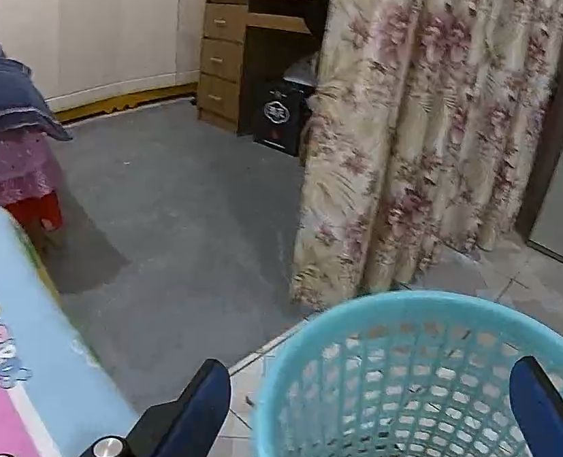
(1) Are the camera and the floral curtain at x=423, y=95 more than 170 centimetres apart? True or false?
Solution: false
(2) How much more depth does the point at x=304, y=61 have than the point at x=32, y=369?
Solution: Around 175.2 centimetres deeper.
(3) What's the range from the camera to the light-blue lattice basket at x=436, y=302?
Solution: The depth is 31.3 centimetres.
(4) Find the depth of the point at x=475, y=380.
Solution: Estimated at 32.6 centimetres.
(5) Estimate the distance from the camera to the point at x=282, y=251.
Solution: 126.4 centimetres or so.
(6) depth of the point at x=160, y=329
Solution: Depth: 96.4 centimetres.
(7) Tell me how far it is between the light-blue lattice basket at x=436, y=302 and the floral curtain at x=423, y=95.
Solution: ~55.8 centimetres
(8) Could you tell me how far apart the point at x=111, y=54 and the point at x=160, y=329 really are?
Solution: They're about 196.6 centimetres apart.
